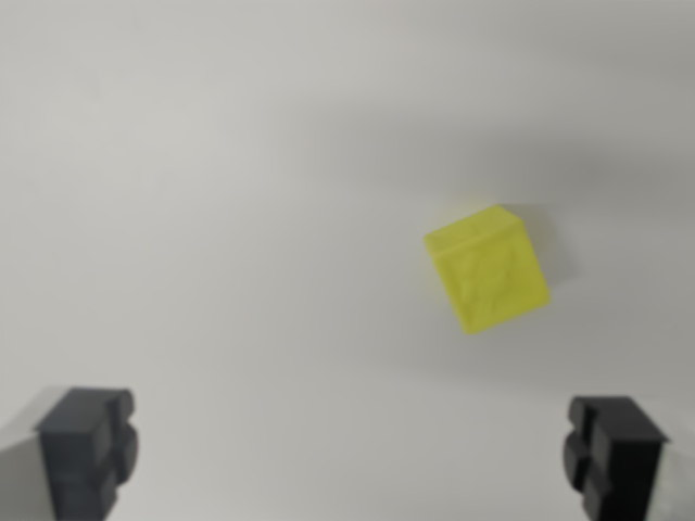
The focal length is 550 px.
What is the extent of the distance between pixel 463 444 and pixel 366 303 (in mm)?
131

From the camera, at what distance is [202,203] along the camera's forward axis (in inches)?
14.25

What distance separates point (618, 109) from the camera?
0.34 meters

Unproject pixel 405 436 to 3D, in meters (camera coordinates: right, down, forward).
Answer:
(0.037, 0.129, 0.406)

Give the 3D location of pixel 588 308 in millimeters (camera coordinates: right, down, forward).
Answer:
(159, 32, 378)

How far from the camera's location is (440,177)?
1.167 feet

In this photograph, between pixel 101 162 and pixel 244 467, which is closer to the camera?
pixel 101 162

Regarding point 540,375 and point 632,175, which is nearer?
point 632,175

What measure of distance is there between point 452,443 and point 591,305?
0.461 feet

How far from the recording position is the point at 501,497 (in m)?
0.42

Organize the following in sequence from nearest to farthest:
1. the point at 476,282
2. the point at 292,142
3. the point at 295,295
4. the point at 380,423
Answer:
1. the point at 476,282
2. the point at 292,142
3. the point at 295,295
4. the point at 380,423

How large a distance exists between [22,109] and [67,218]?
0.238 feet

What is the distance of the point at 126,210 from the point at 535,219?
0.883ft

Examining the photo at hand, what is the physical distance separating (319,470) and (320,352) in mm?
95

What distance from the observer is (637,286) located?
1.224 ft

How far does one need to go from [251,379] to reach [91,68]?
0.23 meters

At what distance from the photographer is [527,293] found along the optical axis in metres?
0.33

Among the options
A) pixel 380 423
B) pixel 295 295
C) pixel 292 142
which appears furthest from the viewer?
pixel 380 423

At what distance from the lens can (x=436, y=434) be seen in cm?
40.5

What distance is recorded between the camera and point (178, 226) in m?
0.37

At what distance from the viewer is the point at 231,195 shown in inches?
14.19

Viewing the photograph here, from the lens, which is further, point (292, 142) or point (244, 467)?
point (244, 467)

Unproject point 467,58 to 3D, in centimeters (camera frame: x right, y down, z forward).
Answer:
(6.8, -12.4, 33.6)
